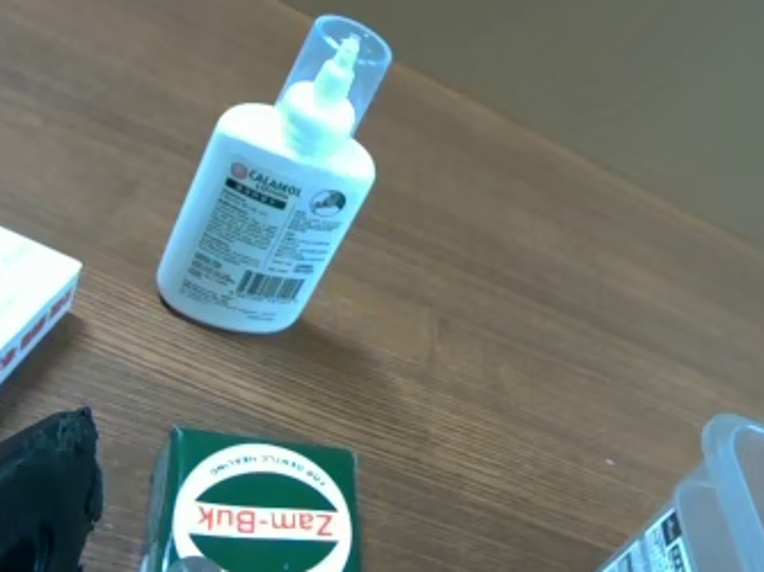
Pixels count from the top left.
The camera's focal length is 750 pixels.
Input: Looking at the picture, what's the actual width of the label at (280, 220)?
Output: Maybe 5.0 centimeters.
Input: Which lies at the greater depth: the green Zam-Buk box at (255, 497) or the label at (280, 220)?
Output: The label sits farther back.
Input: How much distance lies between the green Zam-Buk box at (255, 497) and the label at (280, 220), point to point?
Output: Best guess: 9.8 centimeters.
